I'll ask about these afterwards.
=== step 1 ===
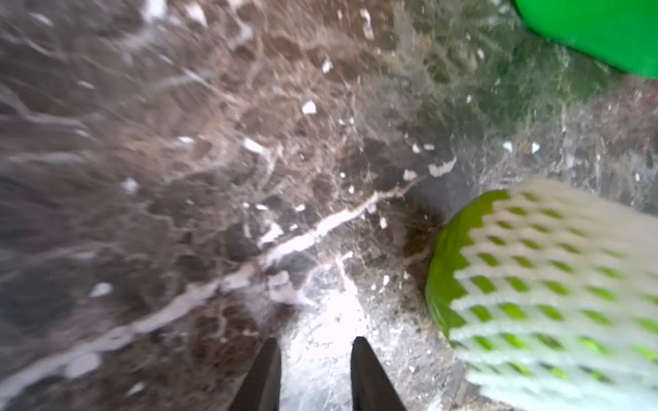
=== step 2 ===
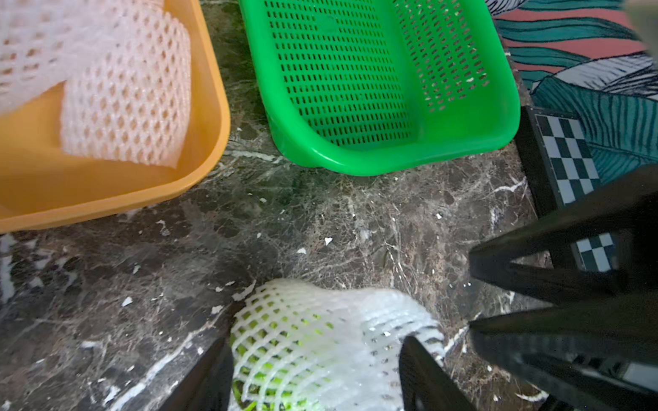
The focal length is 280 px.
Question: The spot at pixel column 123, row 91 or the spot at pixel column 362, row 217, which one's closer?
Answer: Of the two, the spot at pixel column 362, row 217 and the spot at pixel column 123, row 91, the one nearest the camera is the spot at pixel column 123, row 91.

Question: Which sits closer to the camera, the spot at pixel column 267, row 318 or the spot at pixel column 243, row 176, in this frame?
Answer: Of the spot at pixel column 267, row 318 and the spot at pixel column 243, row 176, the lower depth value goes to the spot at pixel column 267, row 318.

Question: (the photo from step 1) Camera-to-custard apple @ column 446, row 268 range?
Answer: Seen from the camera, the custard apple @ column 446, row 268 lies at a depth of 12.1 cm.

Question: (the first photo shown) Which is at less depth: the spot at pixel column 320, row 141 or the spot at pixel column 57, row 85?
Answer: Of the two, the spot at pixel column 320, row 141 and the spot at pixel column 57, row 85, the one nearest the camera is the spot at pixel column 57, row 85.

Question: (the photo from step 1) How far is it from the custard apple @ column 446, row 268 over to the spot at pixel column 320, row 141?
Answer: Straight-line distance, the custard apple @ column 446, row 268 to the spot at pixel column 320, row 141: 7.2 cm.

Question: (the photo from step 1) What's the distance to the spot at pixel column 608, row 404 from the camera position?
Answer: The spot at pixel column 608, row 404 appears at a camera distance of 8.8 cm.

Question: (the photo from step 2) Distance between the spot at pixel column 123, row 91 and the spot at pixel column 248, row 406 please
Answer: Measured in 3D, the distance from the spot at pixel column 123, row 91 to the spot at pixel column 248, row 406 is 19.1 cm.

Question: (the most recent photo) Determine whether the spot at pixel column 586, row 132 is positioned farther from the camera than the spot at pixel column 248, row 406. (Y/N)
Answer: Y.

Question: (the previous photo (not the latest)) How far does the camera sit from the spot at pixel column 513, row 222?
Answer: Measured from the camera, the spot at pixel column 513, row 222 is 11.0 cm away.

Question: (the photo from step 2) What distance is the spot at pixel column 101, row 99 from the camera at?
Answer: Along the camera's viewing axis, the spot at pixel column 101, row 99 is 16.1 cm out.

